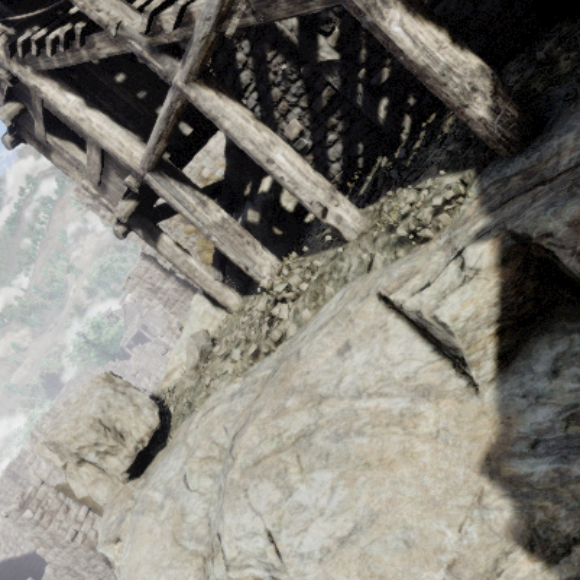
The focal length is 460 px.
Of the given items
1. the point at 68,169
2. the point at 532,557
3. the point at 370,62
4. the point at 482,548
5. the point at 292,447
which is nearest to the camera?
the point at 532,557

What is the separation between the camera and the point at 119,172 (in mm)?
8240

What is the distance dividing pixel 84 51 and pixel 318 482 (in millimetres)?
6098

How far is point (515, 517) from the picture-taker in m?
3.36

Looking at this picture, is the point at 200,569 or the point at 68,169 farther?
the point at 68,169

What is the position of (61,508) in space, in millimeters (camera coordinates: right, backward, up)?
(-8909, -17515, -8435)

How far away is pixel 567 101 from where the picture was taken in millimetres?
4164

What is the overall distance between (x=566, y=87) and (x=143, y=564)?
7.69 m

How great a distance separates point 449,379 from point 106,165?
23.2 ft

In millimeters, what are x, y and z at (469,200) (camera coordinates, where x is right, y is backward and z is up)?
(1707, -4646, 881)

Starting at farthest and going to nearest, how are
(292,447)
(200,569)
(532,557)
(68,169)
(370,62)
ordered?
(68,169) > (370,62) > (200,569) > (292,447) > (532,557)

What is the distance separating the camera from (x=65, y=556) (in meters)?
18.7

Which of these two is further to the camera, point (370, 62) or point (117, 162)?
point (117, 162)

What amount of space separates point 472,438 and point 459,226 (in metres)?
1.92

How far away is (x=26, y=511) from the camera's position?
16.6 metres

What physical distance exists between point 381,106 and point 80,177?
602cm

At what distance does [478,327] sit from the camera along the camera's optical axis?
372 cm

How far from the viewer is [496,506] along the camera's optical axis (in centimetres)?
346

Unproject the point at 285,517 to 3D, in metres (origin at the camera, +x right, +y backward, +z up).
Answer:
(-0.07, -4.61, -2.19)

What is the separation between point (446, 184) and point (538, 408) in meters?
2.44

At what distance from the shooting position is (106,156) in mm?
8066

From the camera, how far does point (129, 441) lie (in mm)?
8066

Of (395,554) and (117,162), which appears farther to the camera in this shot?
(117,162)
